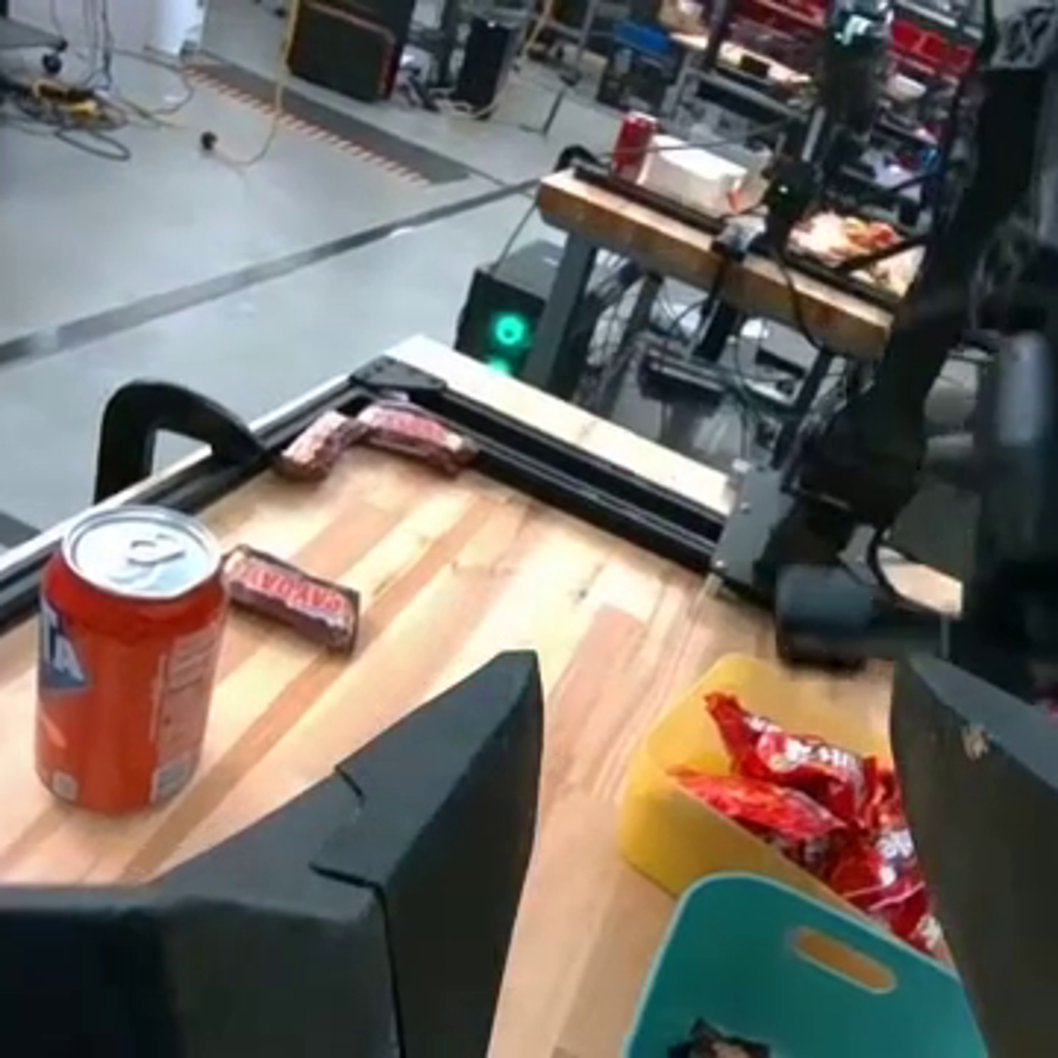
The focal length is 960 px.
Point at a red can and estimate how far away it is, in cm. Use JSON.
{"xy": [136, 612], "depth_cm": 34.6}
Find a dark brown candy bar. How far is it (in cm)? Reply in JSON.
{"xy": [330, 436], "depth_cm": 67.5}
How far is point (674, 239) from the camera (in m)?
1.689
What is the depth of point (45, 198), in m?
3.007
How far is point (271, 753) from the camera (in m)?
0.458
